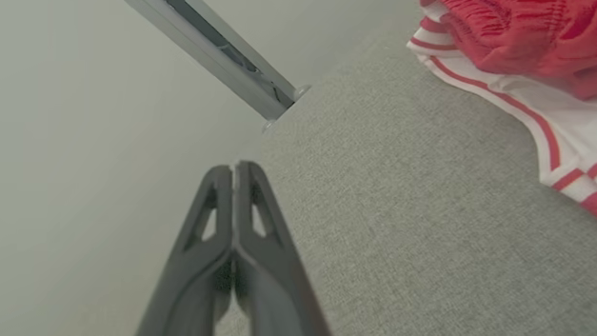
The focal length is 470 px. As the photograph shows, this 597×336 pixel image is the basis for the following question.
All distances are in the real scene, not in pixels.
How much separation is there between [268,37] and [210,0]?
10.2cm

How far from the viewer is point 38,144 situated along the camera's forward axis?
0.684 m

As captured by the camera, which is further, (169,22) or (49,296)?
(49,296)

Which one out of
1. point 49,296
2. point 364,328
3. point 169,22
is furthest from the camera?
point 49,296

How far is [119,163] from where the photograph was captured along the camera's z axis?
2.393 ft

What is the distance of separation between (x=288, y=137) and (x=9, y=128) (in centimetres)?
50.3

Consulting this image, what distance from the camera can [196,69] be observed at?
2.273ft

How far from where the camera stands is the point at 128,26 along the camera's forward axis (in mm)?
638

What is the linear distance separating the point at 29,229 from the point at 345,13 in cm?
62.0

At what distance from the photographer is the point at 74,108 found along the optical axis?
0.671 metres

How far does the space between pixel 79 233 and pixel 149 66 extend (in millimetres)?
322

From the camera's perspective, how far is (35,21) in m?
0.603

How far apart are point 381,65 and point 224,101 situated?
0.404 m

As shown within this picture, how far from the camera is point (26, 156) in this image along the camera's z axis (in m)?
0.688

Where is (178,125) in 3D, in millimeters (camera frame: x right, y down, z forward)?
(-190, -67, 724)

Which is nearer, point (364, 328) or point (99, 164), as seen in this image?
point (364, 328)

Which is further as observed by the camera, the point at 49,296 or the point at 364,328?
the point at 49,296

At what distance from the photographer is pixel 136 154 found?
0.730 metres

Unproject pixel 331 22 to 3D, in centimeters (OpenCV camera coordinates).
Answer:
(4.8, -21.7, 70.2)

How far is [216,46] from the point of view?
68.7cm

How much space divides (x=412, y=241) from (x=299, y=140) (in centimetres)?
16.5

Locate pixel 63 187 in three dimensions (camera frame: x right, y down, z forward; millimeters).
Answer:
(-383, 34, 726)

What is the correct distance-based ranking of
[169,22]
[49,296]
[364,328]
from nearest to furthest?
[364,328] → [169,22] → [49,296]
